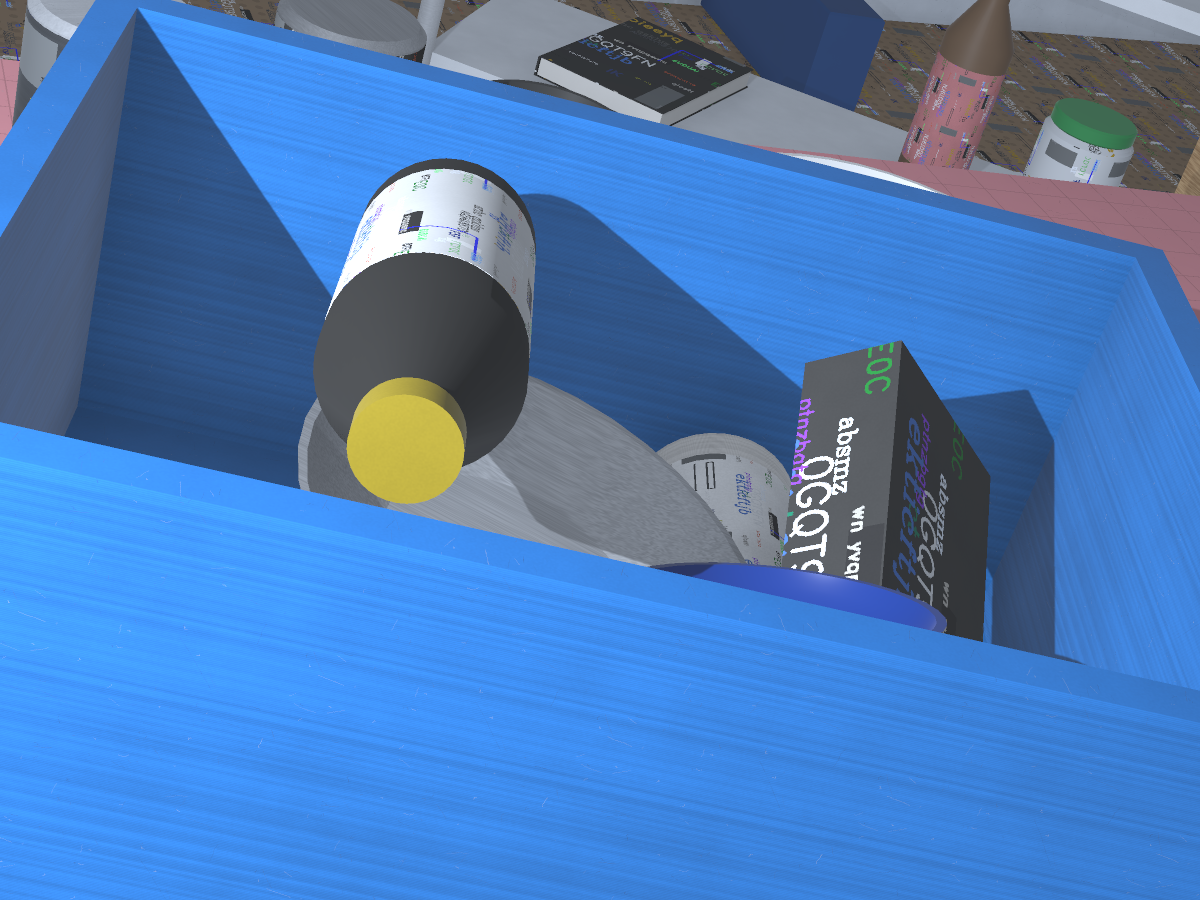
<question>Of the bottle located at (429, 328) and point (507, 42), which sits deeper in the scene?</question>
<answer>Point (507, 42).</answer>
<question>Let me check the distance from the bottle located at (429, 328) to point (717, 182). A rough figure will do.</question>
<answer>~23 cm.</answer>
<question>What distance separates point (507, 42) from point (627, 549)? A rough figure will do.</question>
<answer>~141 cm.</answer>
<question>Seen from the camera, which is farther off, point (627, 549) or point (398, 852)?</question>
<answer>Point (627, 549).</answer>
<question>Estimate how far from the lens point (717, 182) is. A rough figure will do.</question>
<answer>~75 cm.</answer>
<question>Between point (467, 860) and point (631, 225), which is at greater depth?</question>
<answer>Point (631, 225).</answer>
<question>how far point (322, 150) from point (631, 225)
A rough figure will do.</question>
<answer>~12 cm.</answer>
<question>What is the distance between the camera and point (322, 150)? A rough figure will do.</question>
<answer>~74 cm.</answer>
